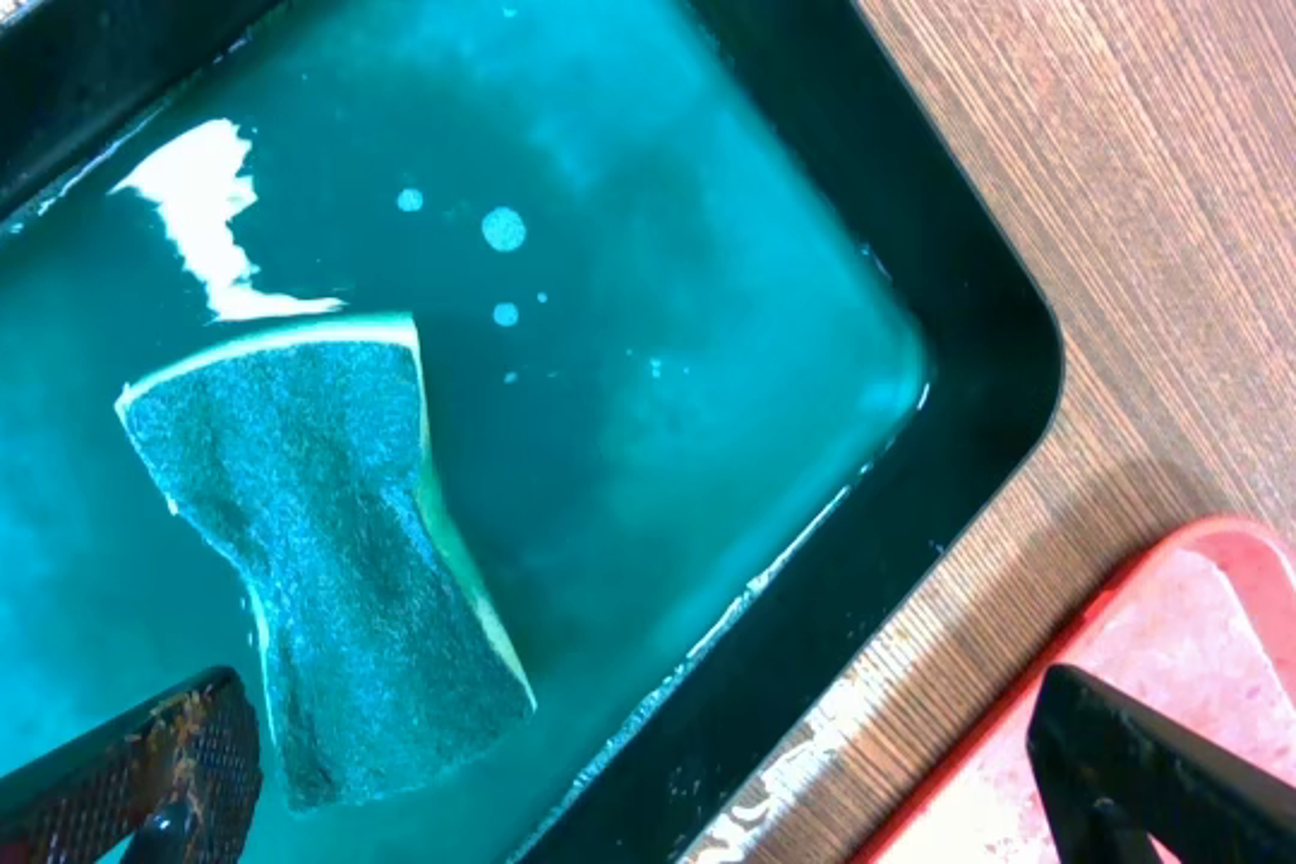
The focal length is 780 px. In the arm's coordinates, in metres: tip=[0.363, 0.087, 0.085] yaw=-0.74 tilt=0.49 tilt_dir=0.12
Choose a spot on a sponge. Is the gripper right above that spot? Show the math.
Sponge: at (277, 428)
Where the gripper would land: (509, 542)
Error right in the image ~ -0.047 m
Error up in the image ~ 0.030 m
Image right, in the arm's axes = (cos(yaw), sin(yaw)) = (cos(-0.74), sin(-0.74)) = (0.738, -0.674)
Image up, in the arm's axes = (-sin(yaw), cos(yaw)) = (0.674, 0.738)
Move = error right * image right + error up * image up = -0.047 * (0.738, -0.674) + 0.030 * (0.674, 0.738) = (-0.014, 0.054) m
Target = tip + move = (0.363, 0.087) + (-0.014, 0.054) = (0.349, 0.141) m
Length of the move = sqrt((-0.014)**2 + 0.054**2) = 0.056 m
Lined up (within 0.02 m)? 0.056 >= 0.02, so no
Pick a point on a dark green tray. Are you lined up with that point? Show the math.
Dark green tray: at (27, 106)
Where the gripper would land: (509, 542)
Error right in the image ~ -0.084 m
Error up in the image ~ 0.085 m
Image right, in the arm's axes = (cos(yaw), sin(yaw)) = (cos(-0.74), sin(-0.74)) = (0.738, -0.674)
Image up, in the arm's axes = (-sin(yaw), cos(yaw)) = (0.674, 0.738)
Move = error right * image right + error up * image up = -0.084 * (0.738, -0.674) + 0.085 * (0.674, 0.738) = (-0.005, 0.119) m
Target = tip + move = (0.363, 0.087) + (-0.005, 0.119) = (0.358, 0.206) m
Length of the move = sqrt((-0.005)**2 + 0.119**2) = 0.119 m
Lined up (within 0.02 m)? 0.119 >= 0.02, so no
